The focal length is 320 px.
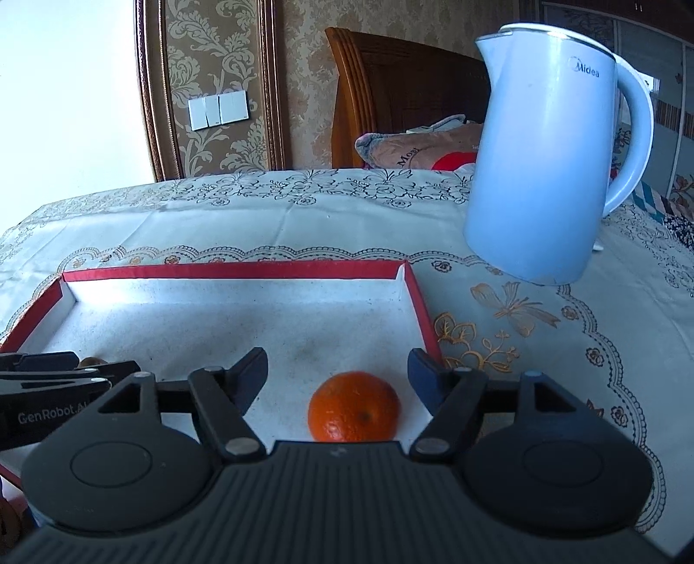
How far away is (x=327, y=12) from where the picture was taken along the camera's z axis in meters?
0.862

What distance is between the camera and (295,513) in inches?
1.56

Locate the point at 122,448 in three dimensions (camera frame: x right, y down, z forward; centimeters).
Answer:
(-4.2, 3.4, 4.7)

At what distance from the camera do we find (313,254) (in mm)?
300

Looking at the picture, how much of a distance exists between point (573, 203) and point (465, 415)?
0.252m

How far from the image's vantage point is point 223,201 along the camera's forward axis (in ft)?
1.373

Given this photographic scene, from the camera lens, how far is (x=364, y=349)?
20.1 cm

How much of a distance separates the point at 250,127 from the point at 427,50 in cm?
92.4

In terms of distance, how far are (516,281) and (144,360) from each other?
308mm

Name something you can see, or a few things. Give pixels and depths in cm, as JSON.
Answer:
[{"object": "pale blue electric kettle", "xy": [547, 156], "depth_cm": 21.4}, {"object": "orange", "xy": [354, 407], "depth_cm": 12.6}]

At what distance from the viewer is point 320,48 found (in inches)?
36.34

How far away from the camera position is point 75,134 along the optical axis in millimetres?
585

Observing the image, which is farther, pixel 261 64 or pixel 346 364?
pixel 261 64

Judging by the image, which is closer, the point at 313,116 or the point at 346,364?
the point at 346,364

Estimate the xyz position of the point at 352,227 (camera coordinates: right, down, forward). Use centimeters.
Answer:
(1.7, -5.0, 34.4)

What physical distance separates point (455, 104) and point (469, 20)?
67.0 centimetres

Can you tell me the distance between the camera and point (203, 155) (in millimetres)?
813

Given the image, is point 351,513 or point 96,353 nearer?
point 351,513
